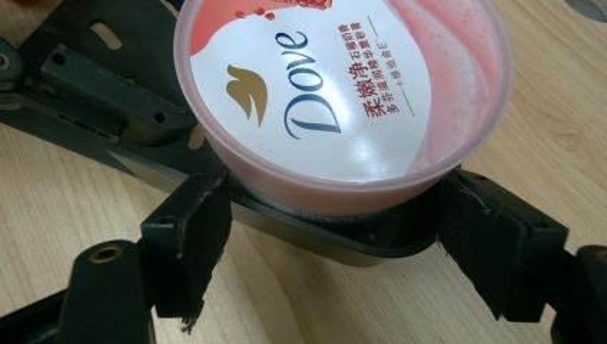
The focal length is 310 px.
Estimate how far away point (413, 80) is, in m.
0.07
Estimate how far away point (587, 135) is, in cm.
17.0
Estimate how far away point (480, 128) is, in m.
0.07
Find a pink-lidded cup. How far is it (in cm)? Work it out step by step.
Position in the image: (347, 92)
Opposite edges: (192, 108), (504, 108)
Size in the image = 504 - 192 = 312 px
True size ≈ 6.9 cm
Depth = focal length × true size / size in the image = 310 × 6.9 / 312 = 6.9 cm
